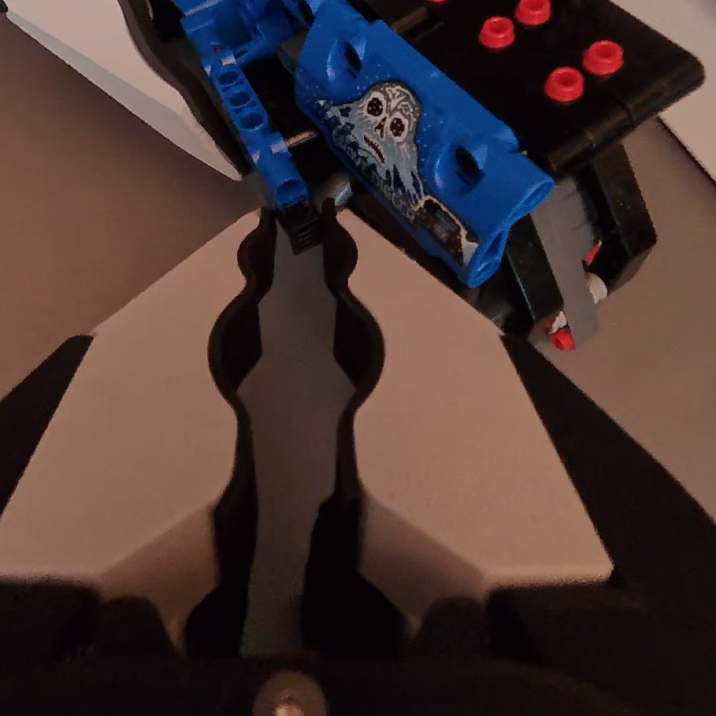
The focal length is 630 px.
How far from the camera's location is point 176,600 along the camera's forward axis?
7.4cm

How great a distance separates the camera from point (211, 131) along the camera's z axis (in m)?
0.142

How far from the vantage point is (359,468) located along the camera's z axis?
3.03 inches

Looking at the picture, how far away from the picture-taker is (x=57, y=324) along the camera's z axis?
0.184 metres

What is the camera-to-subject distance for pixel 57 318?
7.27 inches

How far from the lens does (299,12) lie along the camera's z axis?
0.406 ft

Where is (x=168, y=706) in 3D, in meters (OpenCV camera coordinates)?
(-0.015, 0.027, 0.052)

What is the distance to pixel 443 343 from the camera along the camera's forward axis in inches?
3.76

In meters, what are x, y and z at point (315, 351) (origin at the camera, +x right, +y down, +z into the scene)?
(-0.014, -0.003, 0.183)

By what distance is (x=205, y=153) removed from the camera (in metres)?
0.148

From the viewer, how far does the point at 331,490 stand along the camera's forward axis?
17.2 cm

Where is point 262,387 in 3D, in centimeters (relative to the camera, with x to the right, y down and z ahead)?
(-2.9, 0.7, 18.0)
